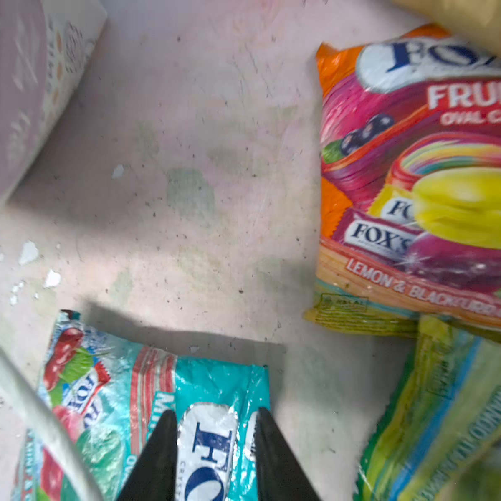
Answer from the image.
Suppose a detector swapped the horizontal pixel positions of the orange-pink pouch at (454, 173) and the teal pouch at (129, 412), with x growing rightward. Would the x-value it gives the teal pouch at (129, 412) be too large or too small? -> too large
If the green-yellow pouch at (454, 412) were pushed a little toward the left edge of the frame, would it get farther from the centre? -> no
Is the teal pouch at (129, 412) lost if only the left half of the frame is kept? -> no
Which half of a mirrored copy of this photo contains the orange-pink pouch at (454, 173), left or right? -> left
